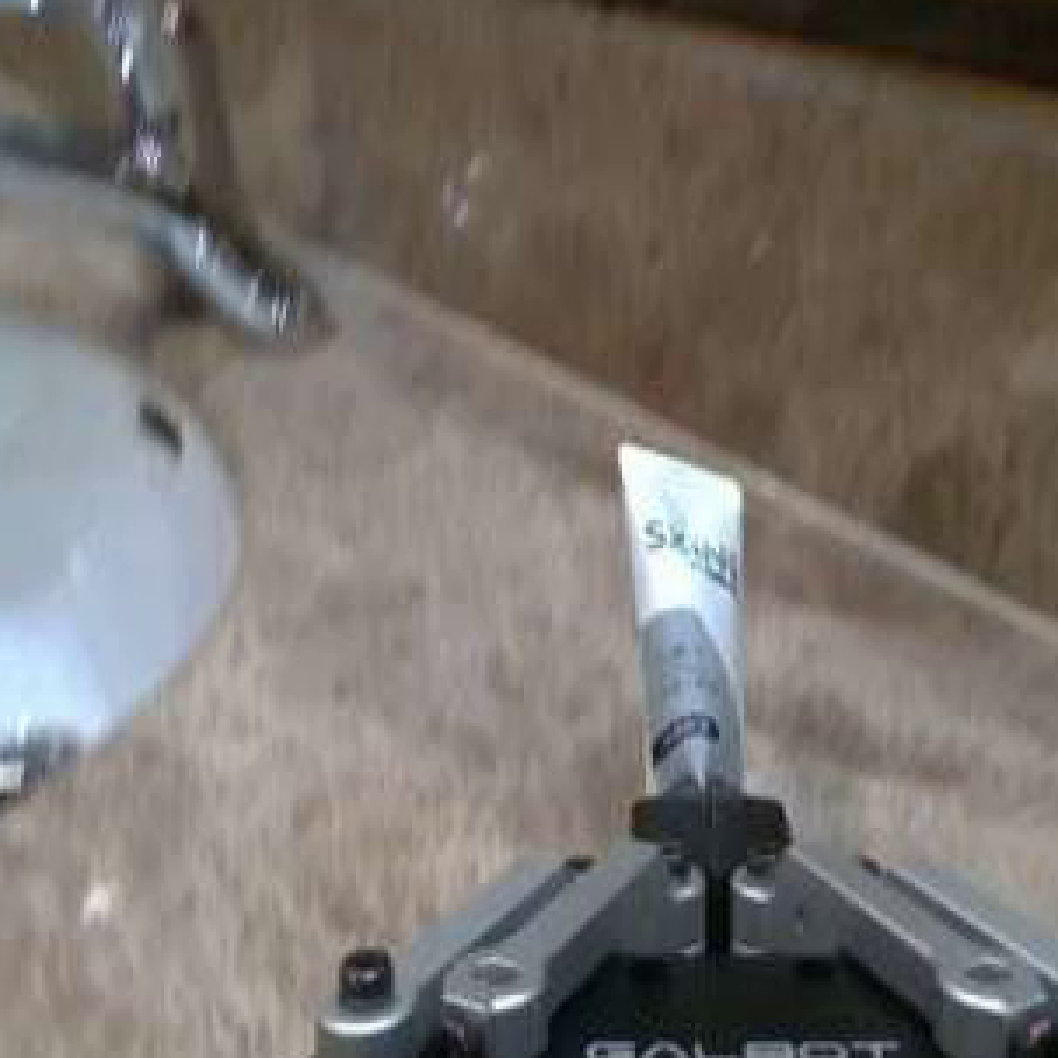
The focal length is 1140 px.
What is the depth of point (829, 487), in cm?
42.3
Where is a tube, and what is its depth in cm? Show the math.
Position in the image: (686, 515)
Endpoints: (641, 621), (742, 612)
Size in the image = sqrt((742 - 641)**2 + (621 - 612)**2) = 101 px
Real size ~ 2.3 cm
Depth = focal length * real size / size in the image = 1140 * 2.3 / 101 = 26.0 cm
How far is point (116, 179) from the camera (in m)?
0.512
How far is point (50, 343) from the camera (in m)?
0.553
